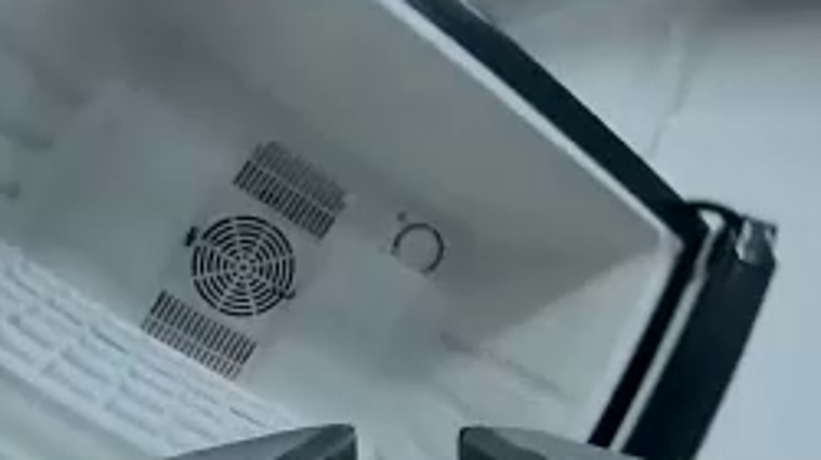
Question: What gripper opening do I need for the little round fan?
Answer: about 3.2 inches

